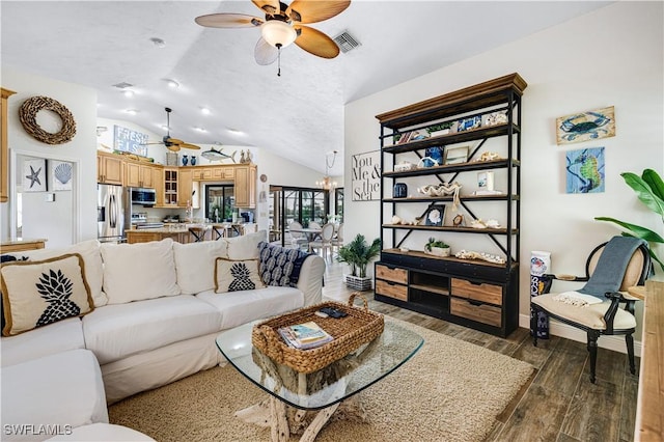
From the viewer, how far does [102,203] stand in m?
5.57

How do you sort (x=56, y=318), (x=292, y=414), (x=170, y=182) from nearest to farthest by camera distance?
(x=292, y=414)
(x=56, y=318)
(x=170, y=182)

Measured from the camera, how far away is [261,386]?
131 cm

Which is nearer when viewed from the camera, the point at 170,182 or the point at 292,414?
the point at 292,414

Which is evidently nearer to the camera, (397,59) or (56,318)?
(56,318)

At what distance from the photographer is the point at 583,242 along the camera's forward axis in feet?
8.98

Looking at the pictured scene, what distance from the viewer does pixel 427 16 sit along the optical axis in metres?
2.95

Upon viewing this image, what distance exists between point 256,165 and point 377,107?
176 inches

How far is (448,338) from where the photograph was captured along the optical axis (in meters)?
2.80

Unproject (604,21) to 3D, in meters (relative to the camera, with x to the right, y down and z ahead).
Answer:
(2.39, -1.75, 2.59)

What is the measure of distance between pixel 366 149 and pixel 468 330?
113 inches

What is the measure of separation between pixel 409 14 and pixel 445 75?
0.97 meters

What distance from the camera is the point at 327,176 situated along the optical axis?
9.61 m

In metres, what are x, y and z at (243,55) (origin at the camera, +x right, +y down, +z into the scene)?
(-1.20, -2.25, 4.02)

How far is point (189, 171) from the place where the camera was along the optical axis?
802 centimetres

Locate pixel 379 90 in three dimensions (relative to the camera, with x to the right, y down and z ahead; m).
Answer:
(0.70, -1.92, 4.38)

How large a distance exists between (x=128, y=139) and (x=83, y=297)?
6673 millimetres

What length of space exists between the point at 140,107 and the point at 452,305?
6958 millimetres

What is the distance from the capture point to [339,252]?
4.69 metres

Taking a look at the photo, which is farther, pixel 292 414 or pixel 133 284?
pixel 133 284

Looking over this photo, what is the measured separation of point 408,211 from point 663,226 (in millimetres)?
2374

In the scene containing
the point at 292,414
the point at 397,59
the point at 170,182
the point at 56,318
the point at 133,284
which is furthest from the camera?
the point at 170,182

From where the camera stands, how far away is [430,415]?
1.75m
